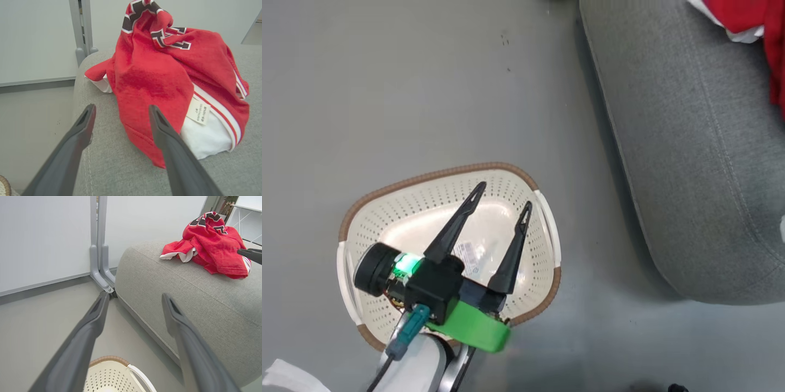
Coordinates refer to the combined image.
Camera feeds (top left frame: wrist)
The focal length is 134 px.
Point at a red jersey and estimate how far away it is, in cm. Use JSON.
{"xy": [155, 82], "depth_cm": 13.9}
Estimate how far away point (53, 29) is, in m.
0.565
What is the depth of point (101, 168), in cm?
16.4
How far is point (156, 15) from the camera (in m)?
0.156
